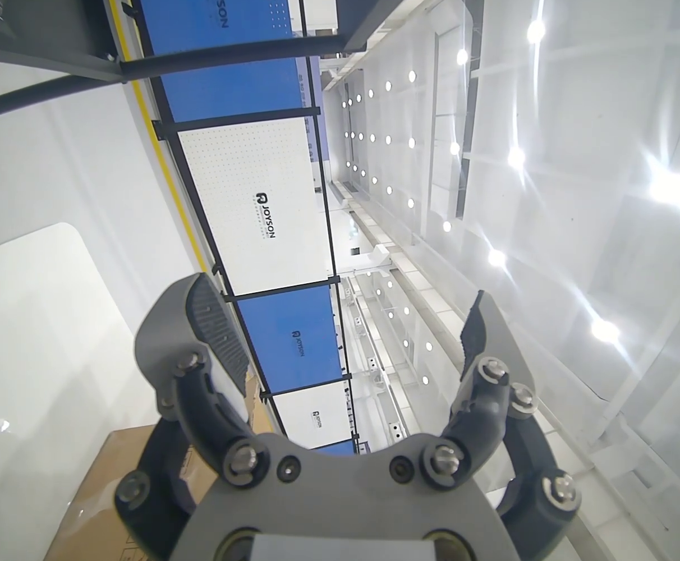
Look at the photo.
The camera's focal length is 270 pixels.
Prompt: Between the point at (x=123, y=8) and the point at (x=615, y=139), which is nearer the lens?
1. the point at (x=615, y=139) 2. the point at (x=123, y=8)
Response: 2

Prompt: Distance from the point at (x=123, y=8) to the point at (x=375, y=154)?
1. 34.93 meters 2. 7.95 meters 3. 21.32 meters 4. 13.02 meters
Response: 4

Prompt: Quick check: how far is the point at (x=446, y=266) from the point at (x=593, y=429)?
1. 10.37 meters 2. 6.19 meters
Response: 2

Prompt: Length of the straight line joining the point at (x=132, y=33) and the point at (x=615, y=139)?
1. 7.20 meters 2. 3.94 meters
Response: 1

Prompt: Which is at less depth: the point at (x=593, y=429) or the point at (x=132, y=33)?
1. the point at (x=132, y=33) 2. the point at (x=593, y=429)
Response: 1

Prompt: Which one's further back, the point at (x=446, y=266) or the point at (x=227, y=156)?
1. the point at (x=446, y=266) 2. the point at (x=227, y=156)
Response: 1

Prompt: Work out how far the point at (x=375, y=154) is from the camera's viewpoint.
1. 21.60 meters 2. 13.32 meters 3. 35.02 meters
Response: 2

